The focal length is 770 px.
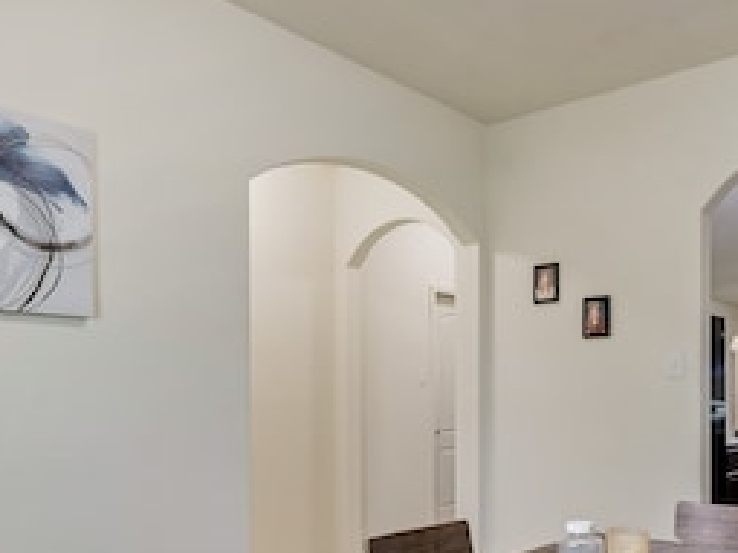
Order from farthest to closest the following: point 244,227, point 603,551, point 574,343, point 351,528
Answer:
point 351,528
point 574,343
point 244,227
point 603,551

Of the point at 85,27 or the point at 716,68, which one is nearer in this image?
the point at 85,27

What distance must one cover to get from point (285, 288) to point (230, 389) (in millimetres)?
1831

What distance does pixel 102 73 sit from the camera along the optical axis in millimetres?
2768

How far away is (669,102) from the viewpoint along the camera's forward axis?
3476 mm

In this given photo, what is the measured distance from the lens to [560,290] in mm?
3785

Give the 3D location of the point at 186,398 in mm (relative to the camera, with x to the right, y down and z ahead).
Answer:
(-619, 449, 2813)

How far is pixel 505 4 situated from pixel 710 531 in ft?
6.66

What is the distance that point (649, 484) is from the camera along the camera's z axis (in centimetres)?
328

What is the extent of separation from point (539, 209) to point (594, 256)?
42 centimetres

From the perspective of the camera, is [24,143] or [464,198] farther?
[464,198]

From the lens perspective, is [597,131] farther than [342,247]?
No

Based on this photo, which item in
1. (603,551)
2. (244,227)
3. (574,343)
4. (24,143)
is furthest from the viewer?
(574,343)

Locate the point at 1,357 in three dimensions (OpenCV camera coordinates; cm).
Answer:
(-104, 26, 242)

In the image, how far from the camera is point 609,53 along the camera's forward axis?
332 centimetres

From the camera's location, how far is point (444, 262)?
5322 mm

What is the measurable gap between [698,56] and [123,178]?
7.67 feet

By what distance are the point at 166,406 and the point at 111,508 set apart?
0.38 metres

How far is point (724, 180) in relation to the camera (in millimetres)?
3223

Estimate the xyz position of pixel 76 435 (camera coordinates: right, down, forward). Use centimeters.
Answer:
(-90, 52, 254)

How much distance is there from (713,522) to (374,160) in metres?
2.14

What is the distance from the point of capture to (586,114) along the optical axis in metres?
3.81

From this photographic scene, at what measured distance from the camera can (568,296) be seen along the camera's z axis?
3746 mm
